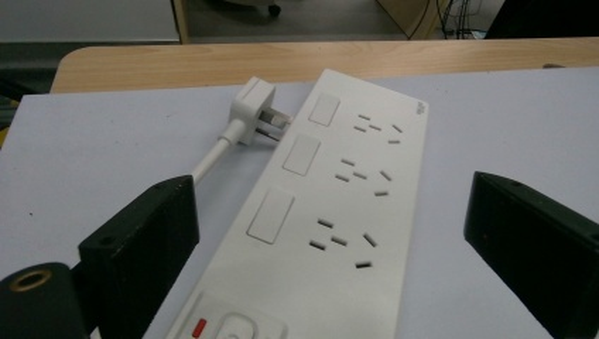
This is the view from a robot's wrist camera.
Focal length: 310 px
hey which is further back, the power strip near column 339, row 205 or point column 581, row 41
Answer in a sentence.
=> Of the power strip near column 339, row 205 and point column 581, row 41, the one farther from the camera is point column 581, row 41.
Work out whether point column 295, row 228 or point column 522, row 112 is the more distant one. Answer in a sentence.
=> Looking at point column 295, row 228 and point column 522, row 112, the one further back is point column 522, row 112.
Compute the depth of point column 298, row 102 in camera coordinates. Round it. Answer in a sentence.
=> The depth of point column 298, row 102 is 25cm.
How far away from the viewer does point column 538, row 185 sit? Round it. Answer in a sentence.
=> The camera's distance to point column 538, row 185 comes out to 23cm.
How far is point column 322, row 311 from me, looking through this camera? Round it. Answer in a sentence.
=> From where the picture was taken, point column 322, row 311 is about 13cm away.
